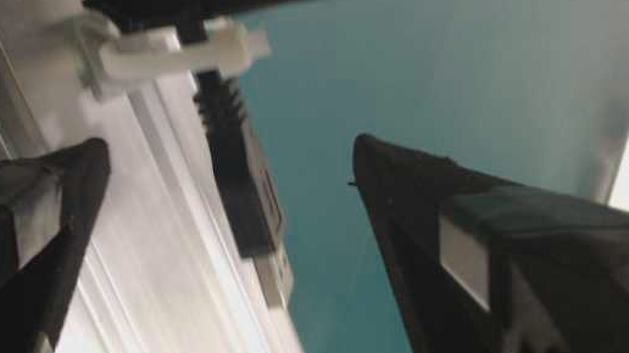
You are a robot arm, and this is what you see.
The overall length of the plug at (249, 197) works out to 1.4 in.
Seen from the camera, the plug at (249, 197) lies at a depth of 5.7 in.
